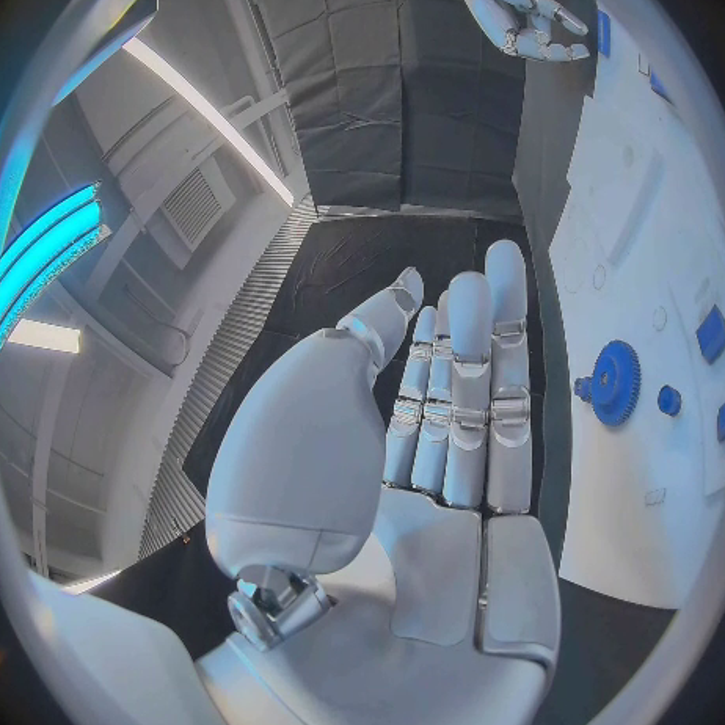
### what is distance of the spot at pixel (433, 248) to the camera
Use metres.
The spot at pixel (433, 248) sits about 0.958 m away.

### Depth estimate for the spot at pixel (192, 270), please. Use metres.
It's about 1.385 m away.

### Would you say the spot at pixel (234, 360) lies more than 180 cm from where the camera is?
no

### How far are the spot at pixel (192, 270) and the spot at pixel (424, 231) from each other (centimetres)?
About 177.9 cm.

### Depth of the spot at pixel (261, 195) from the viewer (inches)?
73.5 in, roughly.

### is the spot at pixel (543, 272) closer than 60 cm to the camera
yes

